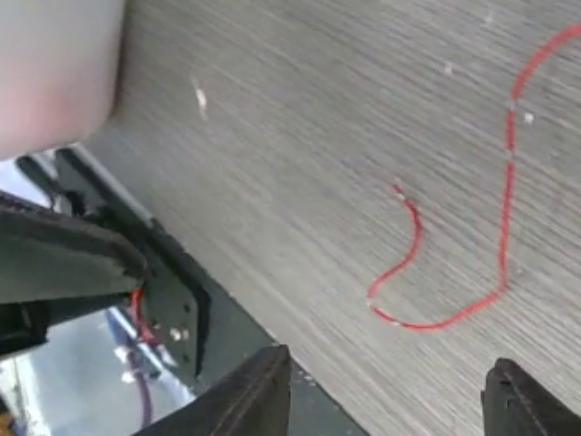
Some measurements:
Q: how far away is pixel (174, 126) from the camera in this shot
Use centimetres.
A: 39.4cm
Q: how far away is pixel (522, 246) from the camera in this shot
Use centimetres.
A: 21.6cm
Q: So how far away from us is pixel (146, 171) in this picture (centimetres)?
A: 44.0cm
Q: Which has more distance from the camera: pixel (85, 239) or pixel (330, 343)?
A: pixel (330, 343)
